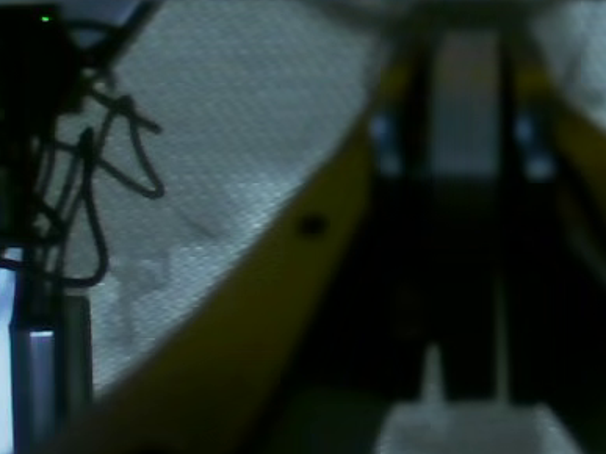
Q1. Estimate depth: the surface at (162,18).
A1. 85 centimetres

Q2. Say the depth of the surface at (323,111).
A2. 87 centimetres

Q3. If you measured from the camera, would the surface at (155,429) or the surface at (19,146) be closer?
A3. the surface at (155,429)

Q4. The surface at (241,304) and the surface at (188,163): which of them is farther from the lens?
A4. the surface at (188,163)

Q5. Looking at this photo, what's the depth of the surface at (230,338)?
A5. 7 centimetres

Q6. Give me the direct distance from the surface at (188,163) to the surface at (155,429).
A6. 82 centimetres

